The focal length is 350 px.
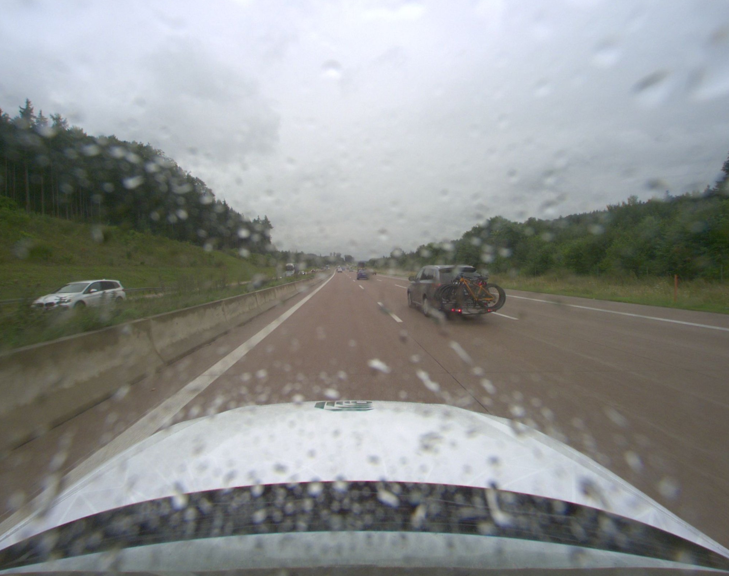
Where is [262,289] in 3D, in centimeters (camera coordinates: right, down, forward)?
(-410, 6, 1373)

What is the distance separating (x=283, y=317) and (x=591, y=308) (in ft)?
36.0

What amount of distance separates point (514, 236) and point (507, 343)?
70742 mm

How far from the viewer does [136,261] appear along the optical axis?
54602 millimetres

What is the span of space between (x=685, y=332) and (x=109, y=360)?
11.6m

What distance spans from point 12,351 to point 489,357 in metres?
6.39

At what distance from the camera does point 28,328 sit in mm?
3596

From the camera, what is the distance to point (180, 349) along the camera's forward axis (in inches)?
244

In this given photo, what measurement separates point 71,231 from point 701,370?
70530mm

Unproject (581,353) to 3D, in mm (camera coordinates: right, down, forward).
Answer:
(3761, 1117, 6553)

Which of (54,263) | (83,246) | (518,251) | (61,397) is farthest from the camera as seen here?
(518,251)

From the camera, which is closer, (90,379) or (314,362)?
(90,379)

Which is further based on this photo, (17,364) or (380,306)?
(380,306)

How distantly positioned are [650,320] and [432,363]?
8.30 meters

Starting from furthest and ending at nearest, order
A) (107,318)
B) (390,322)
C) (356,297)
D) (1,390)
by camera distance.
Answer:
(356,297) > (390,322) > (107,318) > (1,390)

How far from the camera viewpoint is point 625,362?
232 inches

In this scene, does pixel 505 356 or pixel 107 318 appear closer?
pixel 107 318

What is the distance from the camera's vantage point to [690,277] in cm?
2856

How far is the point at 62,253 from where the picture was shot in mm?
39131

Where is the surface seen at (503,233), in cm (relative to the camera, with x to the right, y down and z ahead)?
(2720, -1086, 7142)

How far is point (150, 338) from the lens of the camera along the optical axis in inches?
214

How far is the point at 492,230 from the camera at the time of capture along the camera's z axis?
2966 inches

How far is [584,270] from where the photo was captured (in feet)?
140
